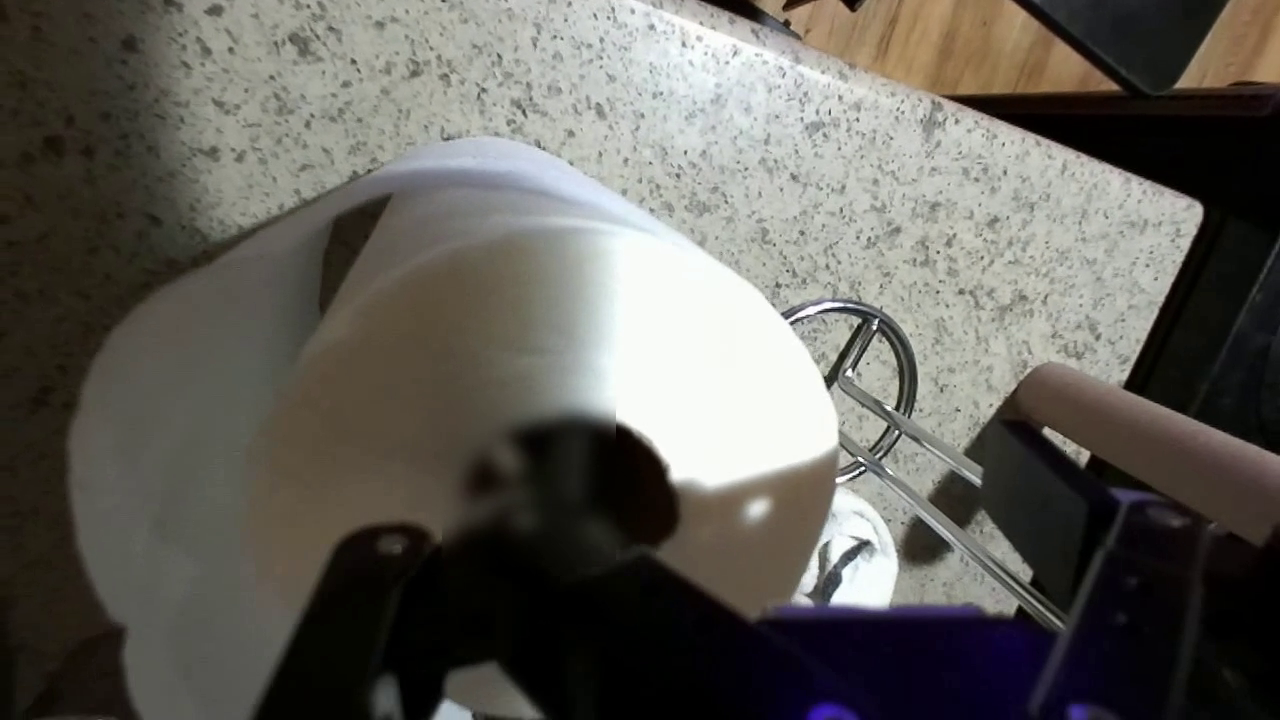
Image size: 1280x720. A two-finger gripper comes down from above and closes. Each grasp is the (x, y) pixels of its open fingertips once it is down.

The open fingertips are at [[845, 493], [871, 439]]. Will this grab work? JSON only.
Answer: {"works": false, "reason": "misses"}

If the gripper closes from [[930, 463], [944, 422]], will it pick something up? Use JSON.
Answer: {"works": true}

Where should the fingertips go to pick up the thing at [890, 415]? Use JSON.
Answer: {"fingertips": [[905, 450], [948, 425]]}

